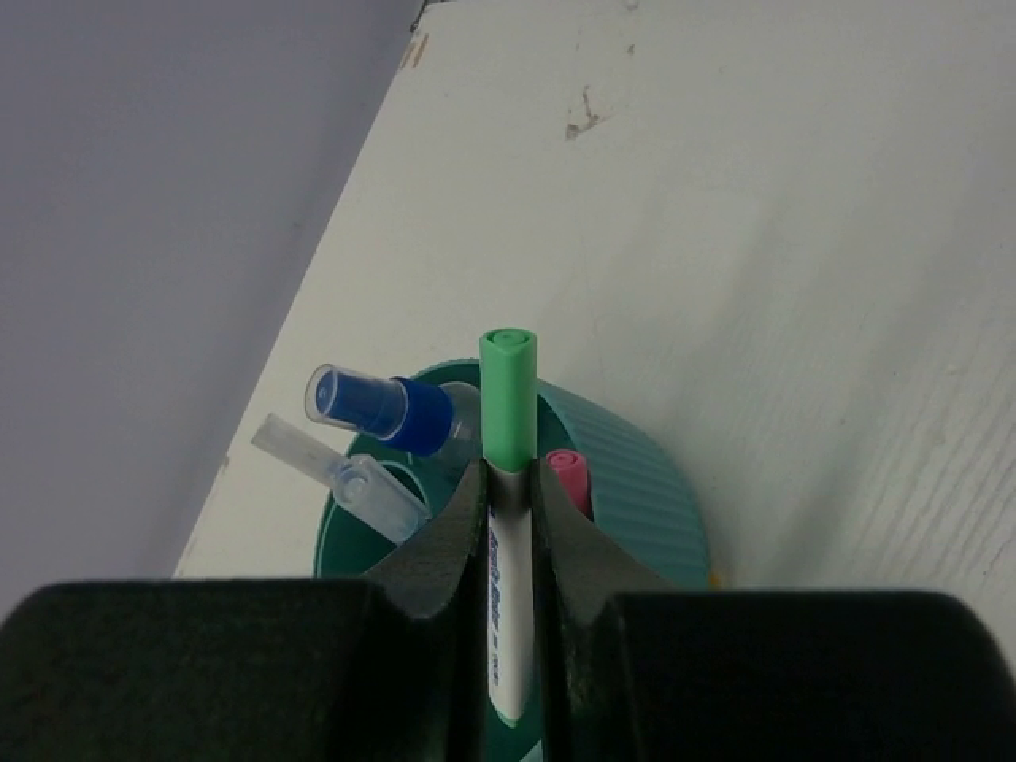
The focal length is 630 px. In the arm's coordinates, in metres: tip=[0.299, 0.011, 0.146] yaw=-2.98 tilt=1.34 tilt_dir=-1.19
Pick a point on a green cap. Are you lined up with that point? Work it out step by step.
Green cap: at (508, 370)
Spot straight below the gripper: (514, 465)
Offset right in the image ~ 0.015 m
Offset up in the image ~ 0.015 m
Image right, in the arm's axes = (cos(yaw), sin(yaw)) = (cos(-2.98), sin(-2.98)) = (-0.987, -0.161)
Image up, in the arm's axes = (-sin(yaw), cos(yaw)) = (0.161, -0.987)
Move = offset right * image right + offset up * image up = 0.015 * (-0.987, -0.161) + 0.015 * (0.161, -0.987) = (-0.012, -0.017) m
Target = tip + move = (0.299, 0.011) + (-0.012, -0.017) = (0.287, -0.006) m
Distance to move = sqrt((-0.012)**2 + (-0.017)**2) = 0.021 m
Lined up (within 0.02 m)? 0.021 >= 0.02, so no
